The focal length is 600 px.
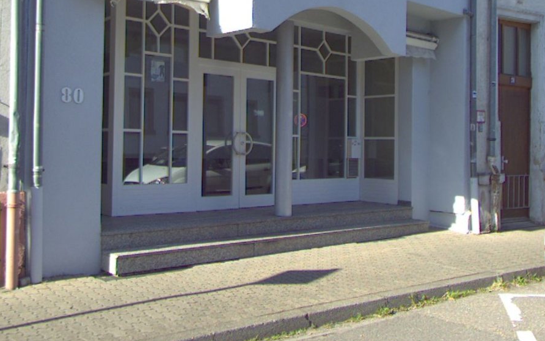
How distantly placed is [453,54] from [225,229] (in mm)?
5128

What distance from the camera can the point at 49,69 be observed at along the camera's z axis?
5.83 meters

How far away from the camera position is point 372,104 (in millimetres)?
11442

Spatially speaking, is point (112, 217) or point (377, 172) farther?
point (377, 172)

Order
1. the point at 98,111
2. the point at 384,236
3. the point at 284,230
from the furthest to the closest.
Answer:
the point at 384,236, the point at 284,230, the point at 98,111

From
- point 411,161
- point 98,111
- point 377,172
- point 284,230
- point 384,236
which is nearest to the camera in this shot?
point 98,111

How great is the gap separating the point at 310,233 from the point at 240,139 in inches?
72.1

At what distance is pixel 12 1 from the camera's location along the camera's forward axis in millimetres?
5454

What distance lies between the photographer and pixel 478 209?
10.5 meters

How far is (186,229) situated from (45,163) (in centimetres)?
193

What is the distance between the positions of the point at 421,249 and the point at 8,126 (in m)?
5.44

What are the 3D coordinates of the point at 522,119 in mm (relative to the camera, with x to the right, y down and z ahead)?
(4664, -937, 11751)

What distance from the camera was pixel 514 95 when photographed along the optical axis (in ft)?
38.1

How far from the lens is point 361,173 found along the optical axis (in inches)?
443

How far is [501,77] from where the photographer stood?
11.1 metres

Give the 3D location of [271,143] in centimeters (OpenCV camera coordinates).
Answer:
(-3, -41, 951)

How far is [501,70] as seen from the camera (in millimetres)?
11194

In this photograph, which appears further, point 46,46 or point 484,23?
point 484,23

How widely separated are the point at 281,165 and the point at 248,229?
1.01 metres

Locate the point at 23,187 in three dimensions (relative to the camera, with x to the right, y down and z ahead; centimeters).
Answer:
(-243, 17, 570)

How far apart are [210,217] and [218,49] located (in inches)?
267

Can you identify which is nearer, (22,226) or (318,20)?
(22,226)

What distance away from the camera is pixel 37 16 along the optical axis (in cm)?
563
